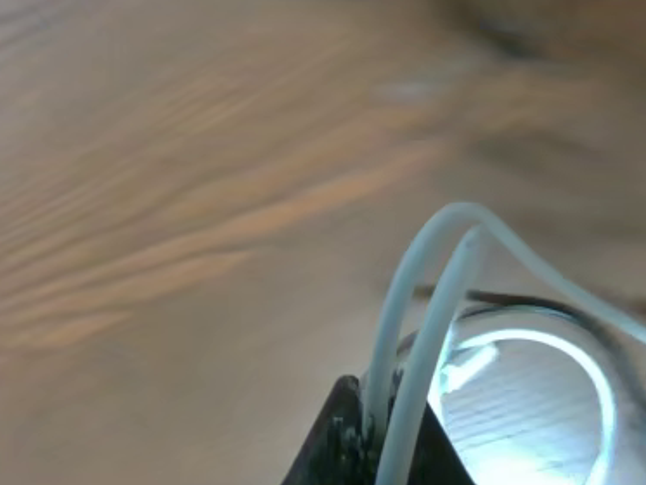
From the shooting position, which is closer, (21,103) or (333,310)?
(333,310)

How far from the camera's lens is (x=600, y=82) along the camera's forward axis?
0.251 meters

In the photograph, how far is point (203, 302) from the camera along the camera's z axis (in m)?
0.339

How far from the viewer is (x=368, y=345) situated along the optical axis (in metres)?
0.300

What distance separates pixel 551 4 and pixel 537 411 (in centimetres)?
19.7

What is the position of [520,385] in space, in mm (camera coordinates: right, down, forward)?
(97, 70, 270)

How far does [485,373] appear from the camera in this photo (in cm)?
27.6

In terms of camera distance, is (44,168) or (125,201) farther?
(44,168)

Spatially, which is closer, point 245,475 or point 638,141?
point 638,141

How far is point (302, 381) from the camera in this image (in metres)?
0.316

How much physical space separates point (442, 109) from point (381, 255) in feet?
0.266

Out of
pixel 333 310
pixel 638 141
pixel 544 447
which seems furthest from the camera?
pixel 333 310

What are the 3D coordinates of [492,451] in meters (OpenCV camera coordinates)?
(0.085, 0.104, 0.276)

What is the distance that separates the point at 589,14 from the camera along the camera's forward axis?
0.252 m

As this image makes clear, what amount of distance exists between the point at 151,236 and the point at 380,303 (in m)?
0.150

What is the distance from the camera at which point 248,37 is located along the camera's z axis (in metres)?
0.323

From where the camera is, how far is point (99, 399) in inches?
14.62

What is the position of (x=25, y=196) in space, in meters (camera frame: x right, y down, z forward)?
(-0.200, -0.031, 0.392)

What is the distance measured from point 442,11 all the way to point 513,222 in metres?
0.113

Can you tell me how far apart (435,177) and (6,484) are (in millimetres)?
360

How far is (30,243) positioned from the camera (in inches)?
15.39

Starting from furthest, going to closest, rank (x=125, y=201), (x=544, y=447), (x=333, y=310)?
(x=125, y=201)
(x=333, y=310)
(x=544, y=447)

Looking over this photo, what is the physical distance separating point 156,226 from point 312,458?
0.302 m
